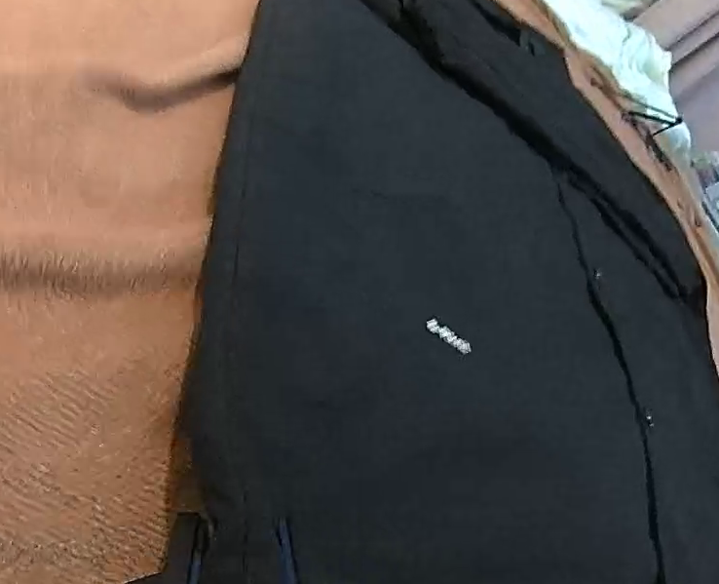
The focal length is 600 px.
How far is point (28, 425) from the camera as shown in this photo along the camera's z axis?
10.4cm

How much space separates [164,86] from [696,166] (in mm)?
1867

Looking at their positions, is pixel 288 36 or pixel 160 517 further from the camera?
pixel 288 36

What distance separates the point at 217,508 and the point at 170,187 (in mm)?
95

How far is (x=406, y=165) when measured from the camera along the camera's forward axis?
248mm

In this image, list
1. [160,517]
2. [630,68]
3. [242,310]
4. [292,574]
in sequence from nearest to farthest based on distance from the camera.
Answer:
[292,574]
[160,517]
[242,310]
[630,68]

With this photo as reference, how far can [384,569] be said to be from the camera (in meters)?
0.138

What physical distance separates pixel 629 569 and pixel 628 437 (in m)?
0.070

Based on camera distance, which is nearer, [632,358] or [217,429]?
[217,429]

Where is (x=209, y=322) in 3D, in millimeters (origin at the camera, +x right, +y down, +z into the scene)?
(-35, 7, 137)

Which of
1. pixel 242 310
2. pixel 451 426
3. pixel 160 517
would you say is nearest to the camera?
pixel 160 517

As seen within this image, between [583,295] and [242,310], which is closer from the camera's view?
[242,310]

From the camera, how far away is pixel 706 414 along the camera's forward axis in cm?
38.9

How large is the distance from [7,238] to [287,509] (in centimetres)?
9.0

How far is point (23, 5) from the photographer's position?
0.165 meters

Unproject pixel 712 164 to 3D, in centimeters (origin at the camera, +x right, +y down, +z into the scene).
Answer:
(111.2, -42.1, 159.9)

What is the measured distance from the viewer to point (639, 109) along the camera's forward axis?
1.082 meters

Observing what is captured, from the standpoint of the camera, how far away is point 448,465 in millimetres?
171

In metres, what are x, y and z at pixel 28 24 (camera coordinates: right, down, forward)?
(-0.103, -0.093, 0.162)

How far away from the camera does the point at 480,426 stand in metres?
0.190

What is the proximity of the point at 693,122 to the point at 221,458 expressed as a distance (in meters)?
2.061

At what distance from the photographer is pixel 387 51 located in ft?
1.027

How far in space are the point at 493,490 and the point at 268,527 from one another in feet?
0.299
